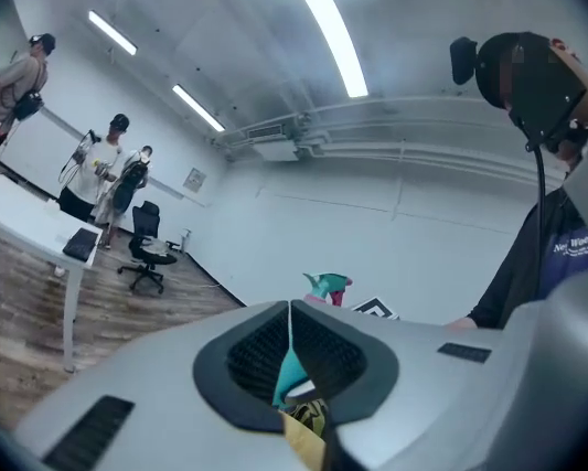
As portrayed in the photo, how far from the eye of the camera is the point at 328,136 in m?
2.524

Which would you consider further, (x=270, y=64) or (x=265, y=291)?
(x=265, y=291)

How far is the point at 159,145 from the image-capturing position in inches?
124.23

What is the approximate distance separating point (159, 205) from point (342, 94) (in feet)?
16.258

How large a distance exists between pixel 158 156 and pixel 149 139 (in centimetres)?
48.6

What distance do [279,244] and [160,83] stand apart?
15.481 feet

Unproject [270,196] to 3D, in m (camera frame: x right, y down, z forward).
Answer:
(-0.509, -0.843, 3.550)

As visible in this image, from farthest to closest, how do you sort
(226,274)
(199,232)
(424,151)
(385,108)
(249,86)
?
(199,232) > (226,274) > (249,86) > (385,108) > (424,151)

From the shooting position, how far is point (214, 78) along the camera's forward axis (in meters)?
2.270

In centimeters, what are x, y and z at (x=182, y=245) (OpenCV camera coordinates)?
(-330.4, 36.9, 443.7)

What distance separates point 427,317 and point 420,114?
2956 millimetres

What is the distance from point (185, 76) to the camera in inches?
86.64

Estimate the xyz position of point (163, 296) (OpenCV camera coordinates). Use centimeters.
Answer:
(-183.3, 91.9, 198.5)

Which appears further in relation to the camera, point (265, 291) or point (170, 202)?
point (170, 202)

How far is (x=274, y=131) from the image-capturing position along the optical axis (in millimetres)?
2686

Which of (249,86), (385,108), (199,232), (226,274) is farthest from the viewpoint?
(199,232)

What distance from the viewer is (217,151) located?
447.4 cm

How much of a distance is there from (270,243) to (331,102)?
2.808m

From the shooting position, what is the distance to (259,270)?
3100 millimetres

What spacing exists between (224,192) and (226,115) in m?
2.131

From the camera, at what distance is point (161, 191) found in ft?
11.904

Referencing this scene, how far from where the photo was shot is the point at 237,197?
4.129 meters
